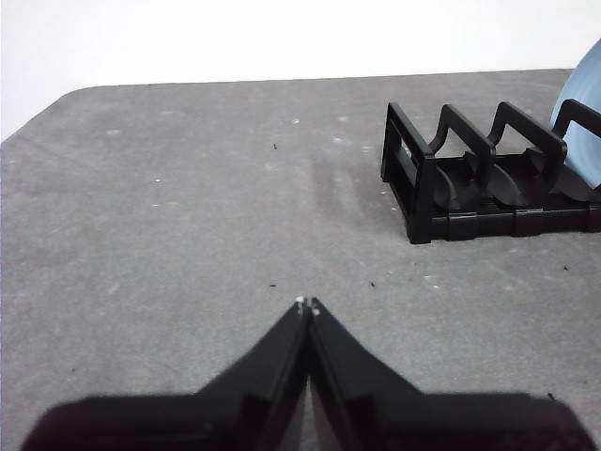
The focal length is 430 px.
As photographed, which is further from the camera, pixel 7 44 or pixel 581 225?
pixel 7 44

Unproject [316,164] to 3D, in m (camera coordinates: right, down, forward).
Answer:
(0.010, -0.069, 0.479)

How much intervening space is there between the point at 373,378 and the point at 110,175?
0.449m

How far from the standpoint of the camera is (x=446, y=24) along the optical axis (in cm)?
73.8

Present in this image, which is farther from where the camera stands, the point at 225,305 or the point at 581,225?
the point at 581,225

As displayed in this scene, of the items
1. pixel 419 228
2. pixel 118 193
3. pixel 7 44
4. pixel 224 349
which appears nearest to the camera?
pixel 224 349

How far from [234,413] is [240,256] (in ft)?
0.955

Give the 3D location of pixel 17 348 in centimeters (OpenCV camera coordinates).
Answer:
(-18.2, 7.7, 26.8)

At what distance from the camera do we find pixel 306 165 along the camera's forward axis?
0.477 m

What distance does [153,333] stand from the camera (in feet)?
0.910

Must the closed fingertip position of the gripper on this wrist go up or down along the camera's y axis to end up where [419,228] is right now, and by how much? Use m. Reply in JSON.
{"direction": "up", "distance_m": 0.025}

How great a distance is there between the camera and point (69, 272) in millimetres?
328

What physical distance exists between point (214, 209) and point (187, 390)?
195 millimetres

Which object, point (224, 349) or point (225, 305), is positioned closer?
point (224, 349)

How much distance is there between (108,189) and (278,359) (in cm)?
40.2

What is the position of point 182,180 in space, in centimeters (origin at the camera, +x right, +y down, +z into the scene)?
(-13.2, -4.8, 45.0)

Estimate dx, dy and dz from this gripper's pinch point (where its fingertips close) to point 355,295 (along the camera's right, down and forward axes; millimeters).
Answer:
(34, 23, 171)

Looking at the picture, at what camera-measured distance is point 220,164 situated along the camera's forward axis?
481 millimetres

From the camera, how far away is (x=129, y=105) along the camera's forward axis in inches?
25.65

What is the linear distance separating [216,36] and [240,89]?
3.97 inches

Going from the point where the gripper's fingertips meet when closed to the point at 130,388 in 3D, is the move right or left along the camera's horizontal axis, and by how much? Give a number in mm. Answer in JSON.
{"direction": "left", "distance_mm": 101}

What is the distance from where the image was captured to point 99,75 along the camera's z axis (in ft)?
2.407

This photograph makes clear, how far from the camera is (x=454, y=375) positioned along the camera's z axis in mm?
248

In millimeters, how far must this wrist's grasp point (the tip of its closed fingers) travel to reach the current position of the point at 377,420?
80

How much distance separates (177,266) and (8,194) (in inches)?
9.05

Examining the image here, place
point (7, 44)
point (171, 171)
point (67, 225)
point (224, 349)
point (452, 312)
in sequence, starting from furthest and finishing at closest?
point (7, 44) > point (171, 171) > point (67, 225) > point (452, 312) > point (224, 349)

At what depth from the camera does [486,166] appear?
33.1 centimetres
